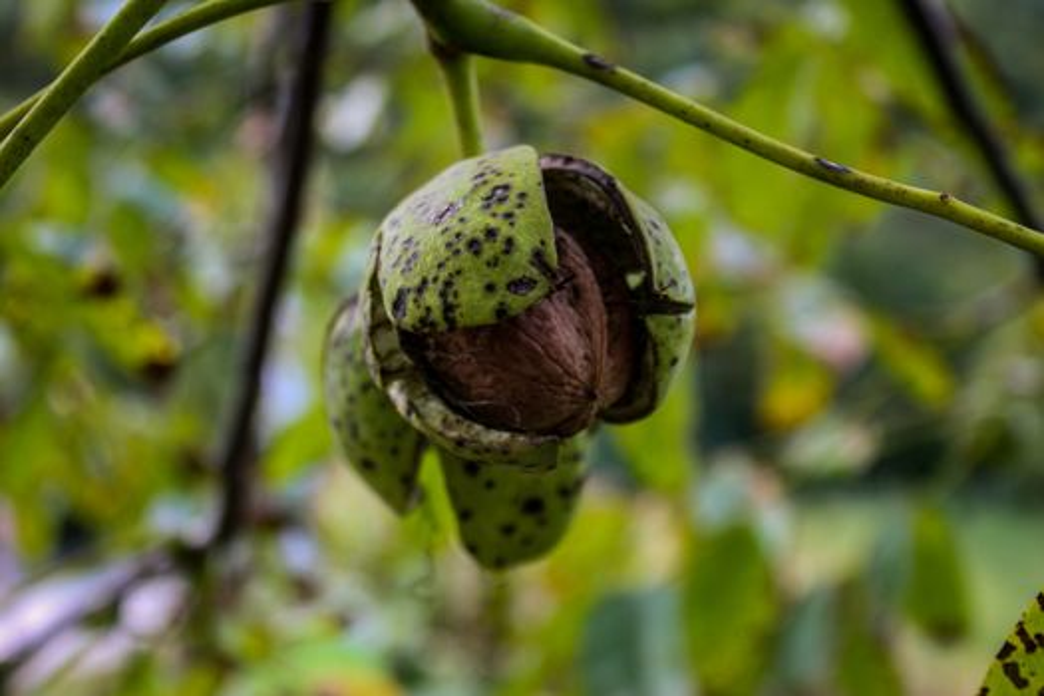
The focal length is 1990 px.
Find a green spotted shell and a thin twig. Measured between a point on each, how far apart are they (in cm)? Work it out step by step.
Green spotted shell: at (510, 273), depth ≈ 29.3 cm
Thin twig: at (460, 94), depth ≈ 33.2 cm
Gap in the image plane ≈ 3.2 cm
Depth gap = 33.2 - 29.3 = 3.9 cm
Straight-line distance = √(gap in the image plane² + depth gap²) = √(3.2² + 3.9²) = 5.0 cm
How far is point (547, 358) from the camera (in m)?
0.30
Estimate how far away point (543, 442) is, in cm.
30.1
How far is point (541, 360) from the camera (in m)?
0.30
